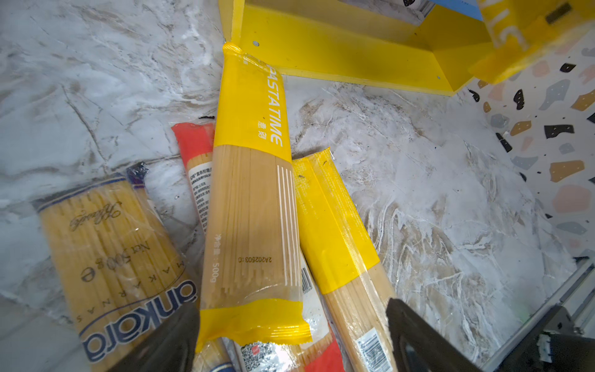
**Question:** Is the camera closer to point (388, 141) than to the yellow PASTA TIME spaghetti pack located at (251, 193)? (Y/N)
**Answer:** N

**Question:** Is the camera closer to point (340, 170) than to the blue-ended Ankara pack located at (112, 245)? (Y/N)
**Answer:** N

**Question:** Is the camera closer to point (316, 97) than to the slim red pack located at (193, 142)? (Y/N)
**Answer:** N

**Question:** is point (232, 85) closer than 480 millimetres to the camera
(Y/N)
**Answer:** Y

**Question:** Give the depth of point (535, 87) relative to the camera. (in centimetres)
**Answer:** ~48.8 centimetres

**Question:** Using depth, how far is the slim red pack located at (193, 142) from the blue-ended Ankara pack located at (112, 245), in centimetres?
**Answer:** ~10.6 centimetres

